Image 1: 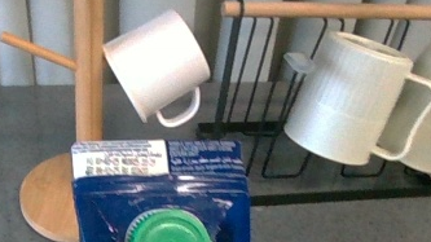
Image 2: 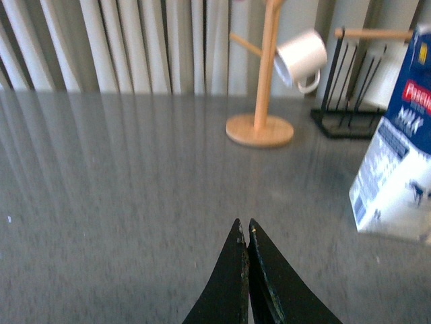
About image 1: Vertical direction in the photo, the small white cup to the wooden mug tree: down.
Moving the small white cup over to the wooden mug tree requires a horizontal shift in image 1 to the left.
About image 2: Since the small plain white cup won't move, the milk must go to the left in the image to meet it.
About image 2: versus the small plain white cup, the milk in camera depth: closer
